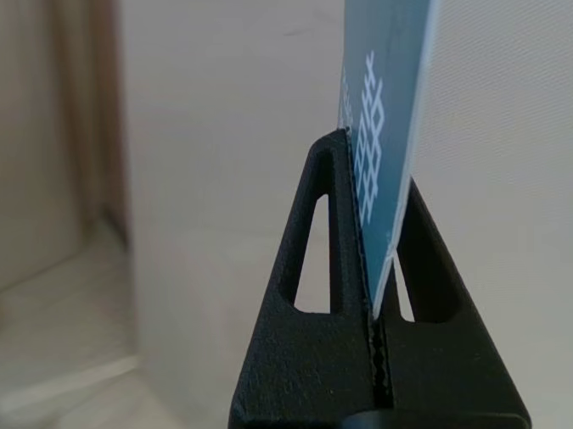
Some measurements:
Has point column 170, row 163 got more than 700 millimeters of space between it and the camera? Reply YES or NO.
NO
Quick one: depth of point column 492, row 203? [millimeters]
I'd estimate 225 millimeters.
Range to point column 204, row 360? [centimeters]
It's about 62.5 centimeters away.
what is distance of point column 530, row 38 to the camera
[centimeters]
Somewhere near 17.7 centimeters.
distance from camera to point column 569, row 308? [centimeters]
The depth is 22.4 centimeters.
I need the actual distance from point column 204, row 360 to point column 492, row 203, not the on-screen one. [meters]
Close to 0.470 meters.
